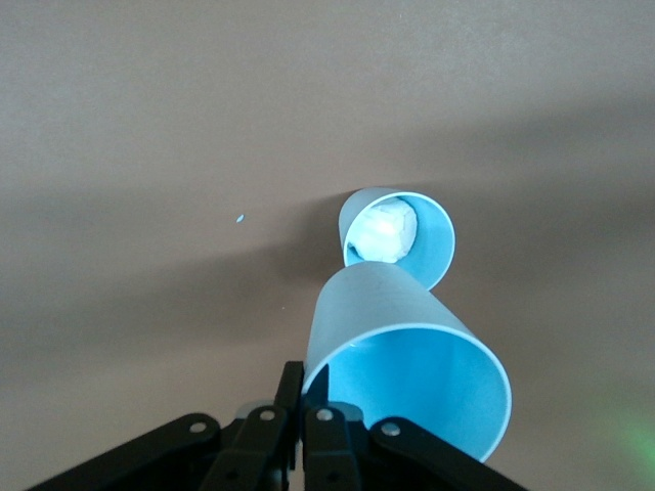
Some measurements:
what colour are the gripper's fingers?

the gripper's fingers are black.

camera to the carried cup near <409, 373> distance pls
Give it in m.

0.204 meters

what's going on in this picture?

a black gripper is at a light blue cup, with another blue cup just beyond it that has something white and crumpled inside, all over a plain greyish surface.

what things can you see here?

two blue cups, a white crumpled thing in one of them, a tiny pale blue scrap and a black gripper.

